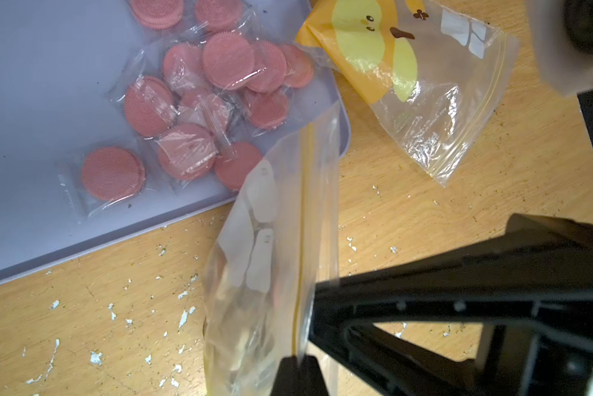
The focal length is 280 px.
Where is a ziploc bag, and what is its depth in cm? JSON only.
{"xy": [428, 64], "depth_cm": 25.1}
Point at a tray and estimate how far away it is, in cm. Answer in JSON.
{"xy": [12, 41], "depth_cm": 22.4}
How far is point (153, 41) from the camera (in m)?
0.246
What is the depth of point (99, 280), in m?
0.236
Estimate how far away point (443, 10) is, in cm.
29.4
